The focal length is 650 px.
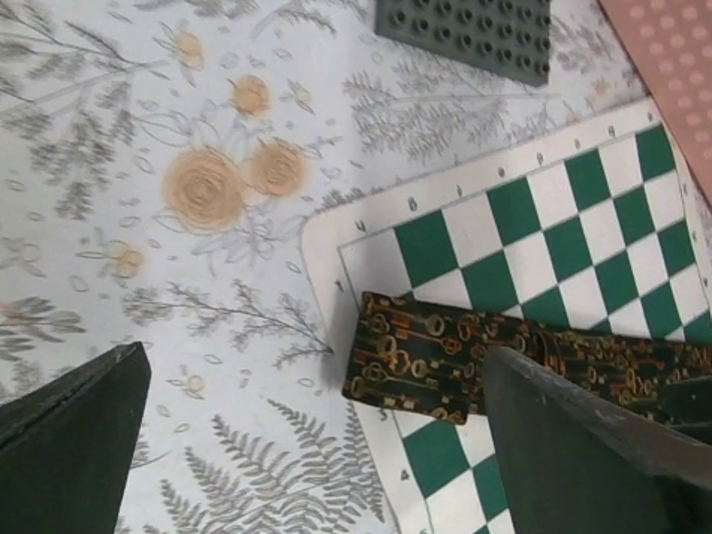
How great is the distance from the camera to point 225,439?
0.306 metres

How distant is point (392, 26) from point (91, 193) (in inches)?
7.55

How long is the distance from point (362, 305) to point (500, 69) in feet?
0.608

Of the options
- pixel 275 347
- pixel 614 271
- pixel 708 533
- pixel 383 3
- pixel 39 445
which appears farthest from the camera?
pixel 614 271

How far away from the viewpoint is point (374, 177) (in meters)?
0.361

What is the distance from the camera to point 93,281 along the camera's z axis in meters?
0.280

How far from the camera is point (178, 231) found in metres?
0.302

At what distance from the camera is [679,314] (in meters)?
0.492

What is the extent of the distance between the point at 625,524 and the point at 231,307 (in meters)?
0.249

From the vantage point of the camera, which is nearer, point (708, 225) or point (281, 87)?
point (281, 87)

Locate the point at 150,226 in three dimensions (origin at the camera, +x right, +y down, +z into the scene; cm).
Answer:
(-9.6, -1.9, 29.5)

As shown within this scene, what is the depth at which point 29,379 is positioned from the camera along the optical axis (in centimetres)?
26.3

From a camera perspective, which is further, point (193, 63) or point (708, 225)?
point (708, 225)

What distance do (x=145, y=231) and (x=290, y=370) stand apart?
0.100 m

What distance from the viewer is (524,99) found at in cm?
42.6

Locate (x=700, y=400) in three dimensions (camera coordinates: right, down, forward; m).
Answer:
(0.143, 0.056, 0.274)

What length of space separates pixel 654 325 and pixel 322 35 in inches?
12.33

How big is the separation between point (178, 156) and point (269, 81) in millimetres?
65

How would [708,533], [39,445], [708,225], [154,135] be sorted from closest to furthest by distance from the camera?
[708,533], [39,445], [154,135], [708,225]

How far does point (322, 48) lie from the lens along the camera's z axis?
350 mm

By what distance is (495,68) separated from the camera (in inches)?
15.99

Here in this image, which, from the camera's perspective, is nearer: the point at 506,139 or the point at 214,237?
the point at 214,237

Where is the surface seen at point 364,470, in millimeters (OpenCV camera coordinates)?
(4, 109, 344)
